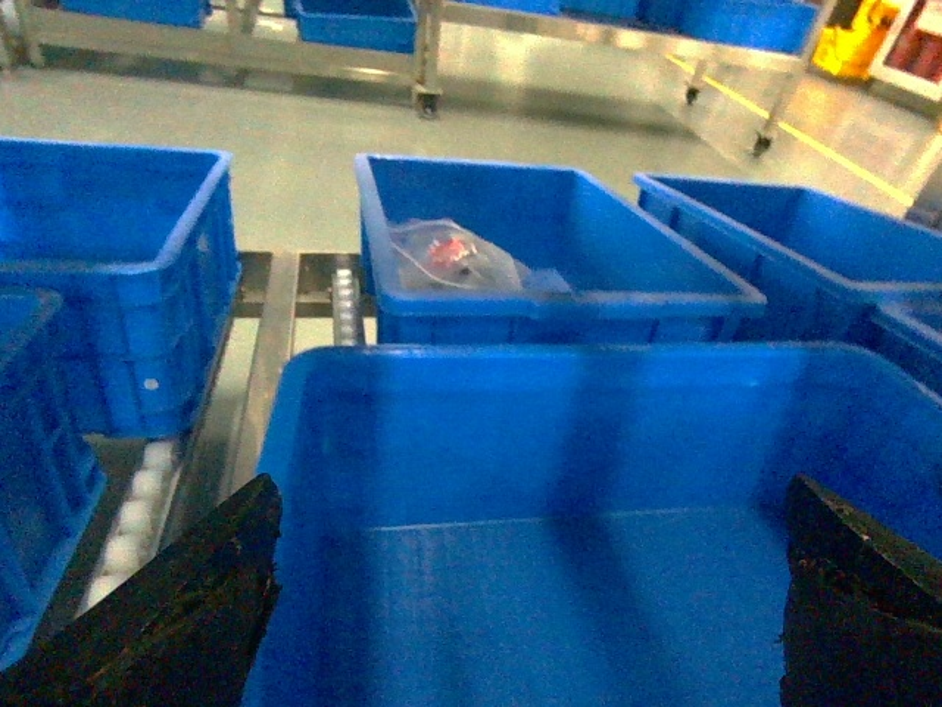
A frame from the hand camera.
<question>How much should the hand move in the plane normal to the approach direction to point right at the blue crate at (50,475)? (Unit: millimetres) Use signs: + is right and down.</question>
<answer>-300, 197</answer>
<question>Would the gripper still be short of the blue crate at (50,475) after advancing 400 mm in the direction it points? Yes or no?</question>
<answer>no</answer>
